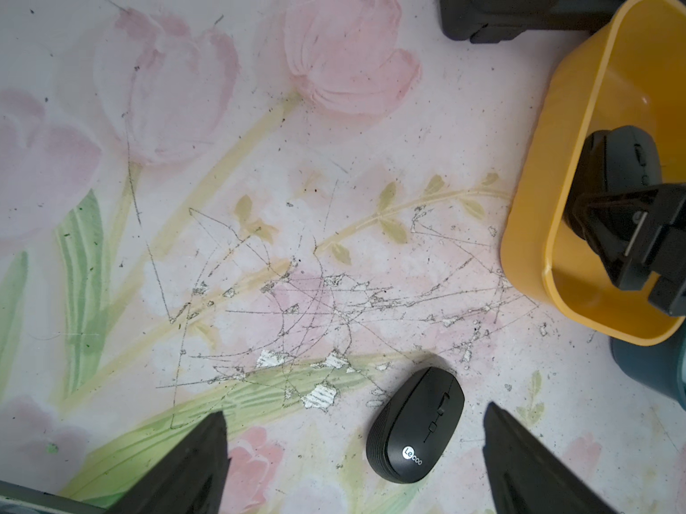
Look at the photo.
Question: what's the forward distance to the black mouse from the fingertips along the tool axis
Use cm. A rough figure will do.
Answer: That'd be 10 cm.

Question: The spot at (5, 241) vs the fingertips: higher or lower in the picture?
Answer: In the picture, the spot at (5, 241) appears higher than the fingertips.

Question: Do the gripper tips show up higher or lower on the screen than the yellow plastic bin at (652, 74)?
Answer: In the shot, the gripper tips appear lower than the yellow plastic bin at (652, 74).

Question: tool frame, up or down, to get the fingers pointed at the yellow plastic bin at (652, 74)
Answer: Go up.

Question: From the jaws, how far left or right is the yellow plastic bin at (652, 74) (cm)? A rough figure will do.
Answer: Probably 28 cm right.

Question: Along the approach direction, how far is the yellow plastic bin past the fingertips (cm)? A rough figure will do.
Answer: The yellow plastic bin is 26 cm ahead.

